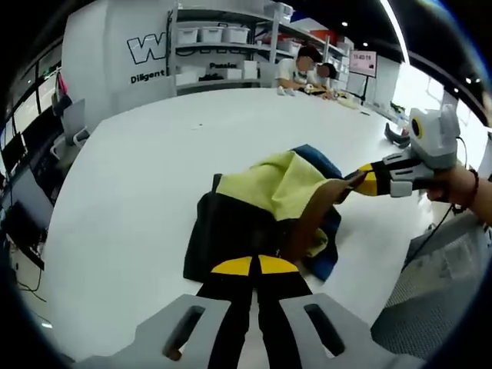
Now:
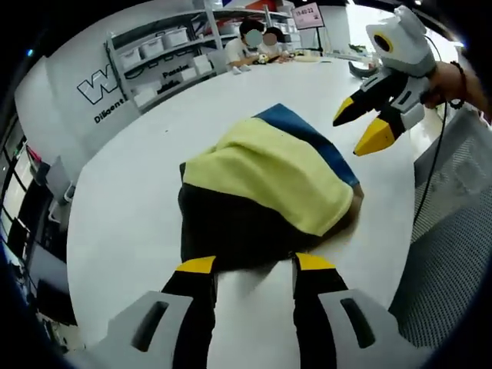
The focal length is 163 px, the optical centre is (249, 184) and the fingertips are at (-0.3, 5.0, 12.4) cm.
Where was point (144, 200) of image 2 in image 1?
[158, 184]
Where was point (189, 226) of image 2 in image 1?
[210, 231]
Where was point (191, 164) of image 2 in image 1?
[227, 177]
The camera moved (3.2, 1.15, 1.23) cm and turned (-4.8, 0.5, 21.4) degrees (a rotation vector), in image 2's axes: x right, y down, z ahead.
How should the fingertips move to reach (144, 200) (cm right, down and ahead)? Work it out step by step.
Same point in image 1: (158, 184)
Lens distortion: too large to triangulate
Depth ~ 24.6 cm
Right of the camera ~ -18.8 cm
Down from the camera ~ 2.8 cm
Offset = (right, down, depth) - fingertips = (-18.8, 2.8, 24.6) - (-0.3, 5.0, 12.4) = (-18.5, -2.2, 12.2) cm
Is that point where the fingertips would close? no
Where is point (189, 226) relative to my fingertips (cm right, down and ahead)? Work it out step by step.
Same point in image 1: (210, 231)
Lens distortion: too large to triangulate
Depth ~ 13.5 cm
Right of the camera ~ -5.4 cm
Down from the camera ~ 3.7 cm
Offset = (right, down, depth) - fingertips = (-5.4, 3.7, 13.5) - (-0.3, 5.0, 12.4) = (-5.1, -1.3, 1.1) cm
Is that point where the fingertips would close? no
